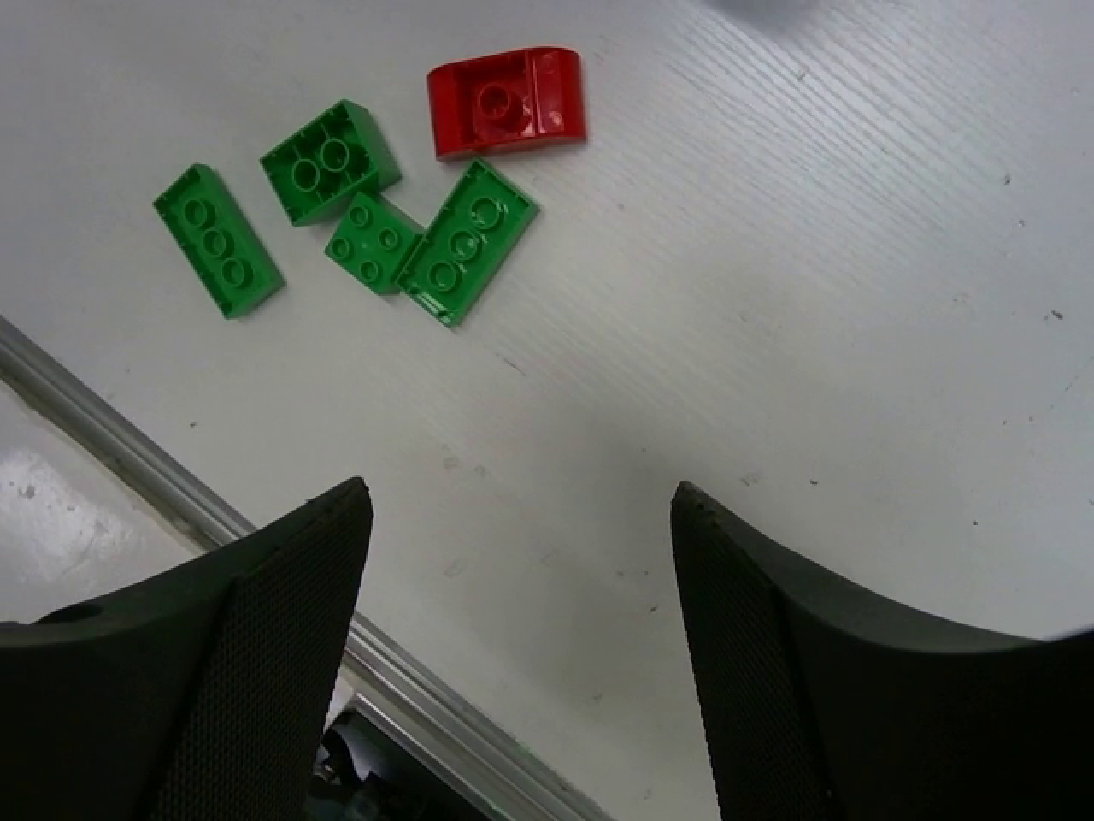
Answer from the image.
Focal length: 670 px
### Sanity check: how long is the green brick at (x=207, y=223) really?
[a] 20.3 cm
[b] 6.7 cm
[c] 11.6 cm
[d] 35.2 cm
[b]

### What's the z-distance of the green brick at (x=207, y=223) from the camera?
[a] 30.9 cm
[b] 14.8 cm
[a]

